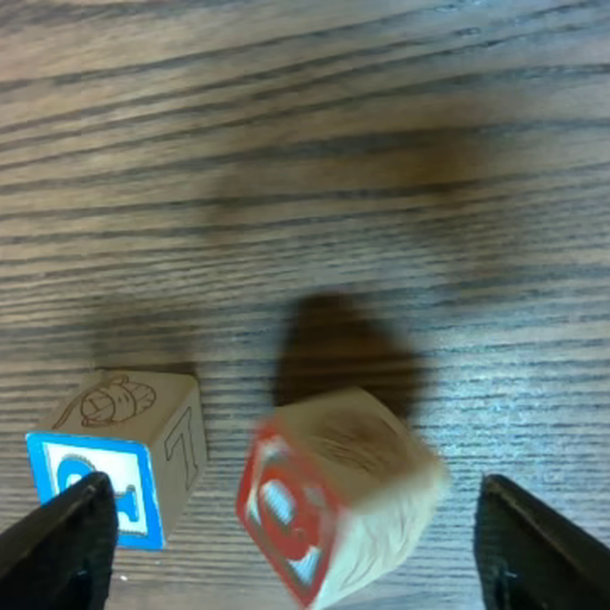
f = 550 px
Operator: Need the left-right offset of the pale whitish block seen at (122, 431) wrt the fingertips.
1. 3.7 cm right 2. 3.7 cm left
Robot: 2
Operator: Along the approach axis, how far is the pale whitish block seen at (122, 431) ahead of the jaws?
1. 2.4 cm 2. 1.2 cm
Robot: 1
